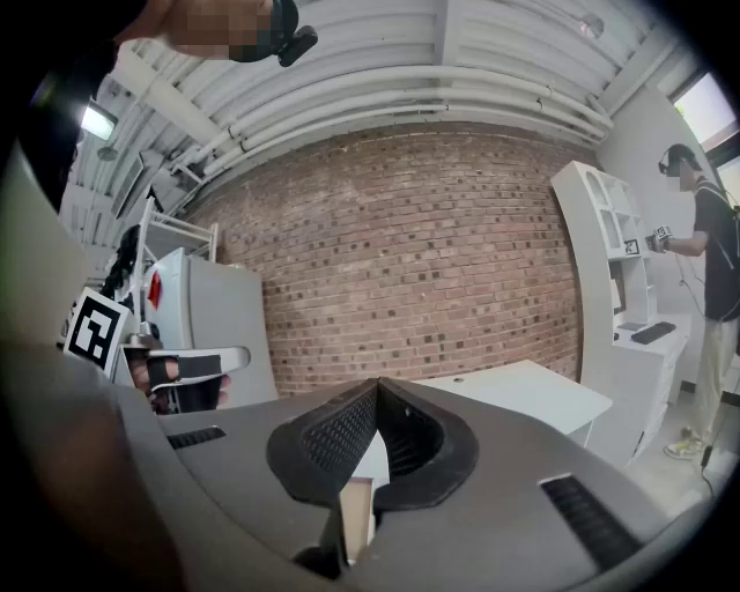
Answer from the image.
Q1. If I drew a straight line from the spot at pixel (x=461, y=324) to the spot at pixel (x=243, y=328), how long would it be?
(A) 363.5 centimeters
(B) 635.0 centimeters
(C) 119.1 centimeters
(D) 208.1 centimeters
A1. (C) 119.1 centimeters

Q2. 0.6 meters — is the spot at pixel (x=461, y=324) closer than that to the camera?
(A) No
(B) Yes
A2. (A) No

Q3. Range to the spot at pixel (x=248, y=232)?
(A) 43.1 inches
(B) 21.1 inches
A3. (A) 43.1 inches

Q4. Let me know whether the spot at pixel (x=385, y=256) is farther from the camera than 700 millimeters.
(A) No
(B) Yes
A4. (B) Yes

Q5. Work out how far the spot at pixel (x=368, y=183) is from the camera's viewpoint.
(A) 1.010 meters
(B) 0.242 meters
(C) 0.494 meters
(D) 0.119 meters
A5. (A) 1.010 meters

